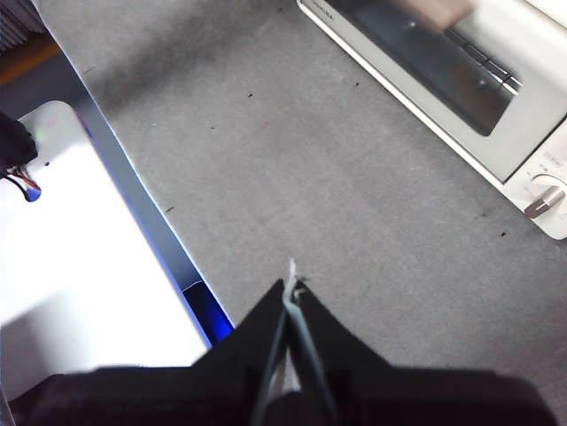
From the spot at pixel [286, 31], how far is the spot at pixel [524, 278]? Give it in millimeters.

368 mm

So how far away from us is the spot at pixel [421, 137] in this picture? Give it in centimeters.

41.5 cm

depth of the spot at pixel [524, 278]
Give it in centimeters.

36.0 cm

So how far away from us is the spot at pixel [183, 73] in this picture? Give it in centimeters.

47.6 cm

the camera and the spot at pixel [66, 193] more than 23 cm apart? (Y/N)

Y

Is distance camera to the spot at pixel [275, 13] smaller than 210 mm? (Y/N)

N

